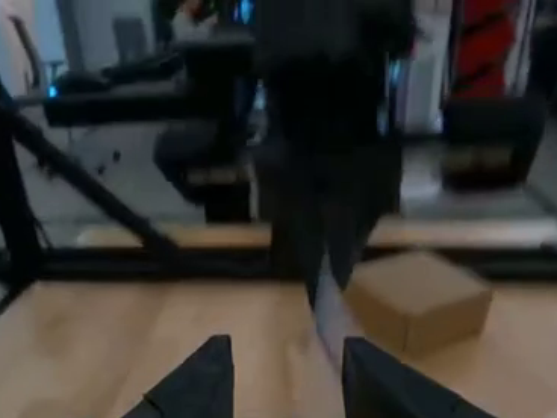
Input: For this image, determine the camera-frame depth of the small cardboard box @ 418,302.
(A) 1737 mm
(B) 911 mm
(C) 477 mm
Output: C
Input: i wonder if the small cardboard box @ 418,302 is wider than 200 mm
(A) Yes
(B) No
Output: B
